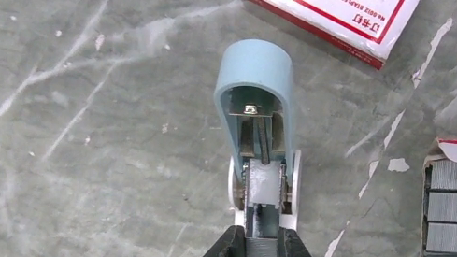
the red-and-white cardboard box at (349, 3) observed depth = 0.155 m
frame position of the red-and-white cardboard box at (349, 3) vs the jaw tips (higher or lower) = higher
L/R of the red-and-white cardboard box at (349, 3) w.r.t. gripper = right
